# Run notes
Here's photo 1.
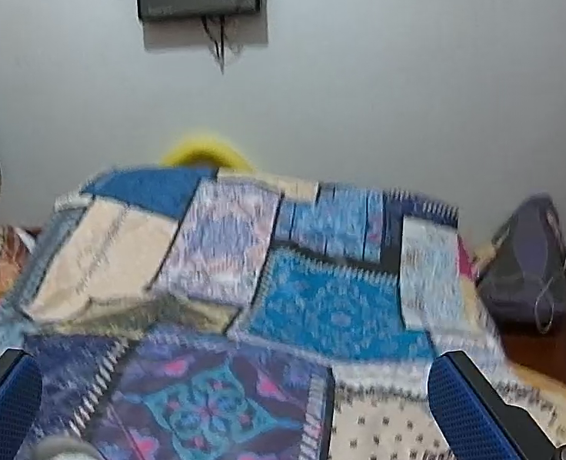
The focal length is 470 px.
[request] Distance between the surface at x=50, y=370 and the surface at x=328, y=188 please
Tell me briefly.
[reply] approx 665 millimeters
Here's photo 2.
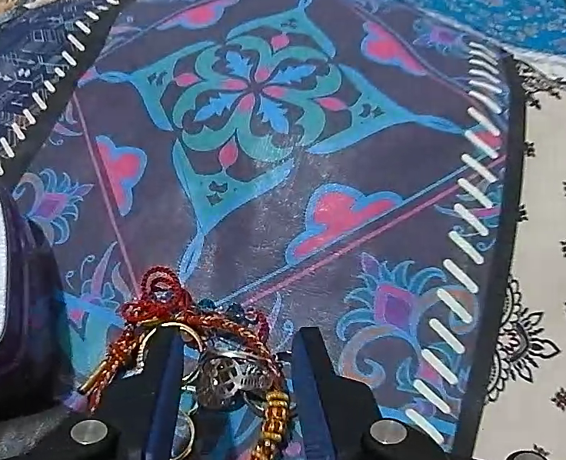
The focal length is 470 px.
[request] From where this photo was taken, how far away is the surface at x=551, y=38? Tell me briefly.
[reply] The depth is 334 millimeters.
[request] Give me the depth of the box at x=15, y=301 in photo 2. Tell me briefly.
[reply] The depth is 122 millimeters.
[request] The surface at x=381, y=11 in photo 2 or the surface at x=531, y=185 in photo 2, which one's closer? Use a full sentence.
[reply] The surface at x=531, y=185 in photo 2 is closer to the camera.
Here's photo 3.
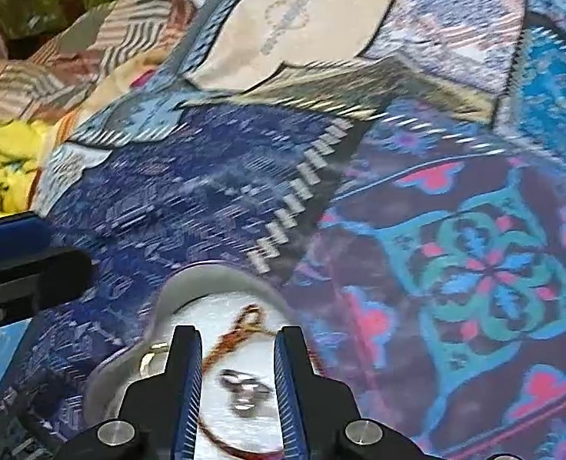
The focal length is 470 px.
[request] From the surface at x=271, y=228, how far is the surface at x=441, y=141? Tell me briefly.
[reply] Estimated: 118 millimeters.
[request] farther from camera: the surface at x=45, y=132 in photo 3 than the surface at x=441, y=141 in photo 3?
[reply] Yes
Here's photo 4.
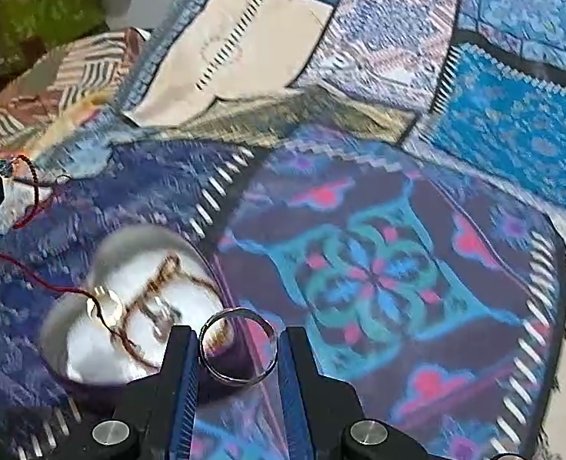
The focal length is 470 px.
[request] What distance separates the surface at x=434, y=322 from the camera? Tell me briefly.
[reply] Roughly 225 millimeters.
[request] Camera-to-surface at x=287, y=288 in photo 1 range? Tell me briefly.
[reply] Its depth is about 741 millimeters.
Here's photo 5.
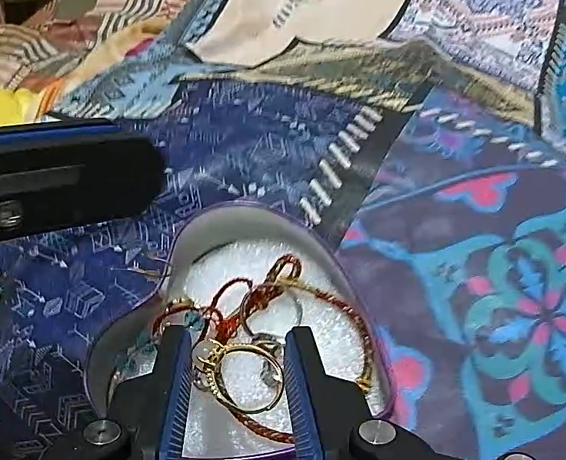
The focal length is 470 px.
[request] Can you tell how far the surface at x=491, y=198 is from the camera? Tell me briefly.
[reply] About 199 millimeters.
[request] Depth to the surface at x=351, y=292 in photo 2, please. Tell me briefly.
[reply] About 152 millimeters.
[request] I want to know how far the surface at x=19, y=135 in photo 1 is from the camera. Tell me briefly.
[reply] It's about 1622 millimeters away.
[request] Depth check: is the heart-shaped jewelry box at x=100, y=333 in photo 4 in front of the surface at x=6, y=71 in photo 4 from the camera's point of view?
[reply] Yes
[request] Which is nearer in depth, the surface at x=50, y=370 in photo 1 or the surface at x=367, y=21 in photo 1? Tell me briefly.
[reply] I'd say the surface at x=50, y=370 in photo 1.
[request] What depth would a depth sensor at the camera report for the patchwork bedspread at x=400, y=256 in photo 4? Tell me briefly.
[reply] I'd say 251 millimeters.
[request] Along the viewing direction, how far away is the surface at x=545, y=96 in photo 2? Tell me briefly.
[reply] It's 169 millimeters away.
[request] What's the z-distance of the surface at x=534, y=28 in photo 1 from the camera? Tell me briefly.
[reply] Looks like 1356 millimeters.
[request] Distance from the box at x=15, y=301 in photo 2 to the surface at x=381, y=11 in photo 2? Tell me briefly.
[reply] 207 millimeters
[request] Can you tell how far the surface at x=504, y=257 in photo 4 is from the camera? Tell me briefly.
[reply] Approximately 248 millimeters.
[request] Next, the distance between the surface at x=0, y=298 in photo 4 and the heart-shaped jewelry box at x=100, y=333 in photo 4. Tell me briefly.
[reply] Just about 117 millimeters.
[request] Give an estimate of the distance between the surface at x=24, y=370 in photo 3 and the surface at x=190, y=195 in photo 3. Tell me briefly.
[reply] Close to 144 millimeters.
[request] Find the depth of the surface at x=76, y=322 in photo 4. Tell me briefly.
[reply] The surface at x=76, y=322 in photo 4 sits about 227 millimeters away.
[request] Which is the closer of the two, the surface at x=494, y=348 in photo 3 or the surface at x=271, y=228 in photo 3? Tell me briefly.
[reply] The surface at x=494, y=348 in photo 3 is in front.
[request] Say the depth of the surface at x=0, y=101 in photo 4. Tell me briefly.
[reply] Depth: 1032 millimeters.
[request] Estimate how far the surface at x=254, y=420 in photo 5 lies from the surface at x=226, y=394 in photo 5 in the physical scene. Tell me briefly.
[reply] Around 13 millimeters, point to point.
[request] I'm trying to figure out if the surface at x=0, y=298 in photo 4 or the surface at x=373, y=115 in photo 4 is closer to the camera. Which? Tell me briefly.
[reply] I'd say the surface at x=0, y=298 in photo 4.
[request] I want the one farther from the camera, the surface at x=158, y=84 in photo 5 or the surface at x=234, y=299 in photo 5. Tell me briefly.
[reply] I'd go with the surface at x=158, y=84 in photo 5.
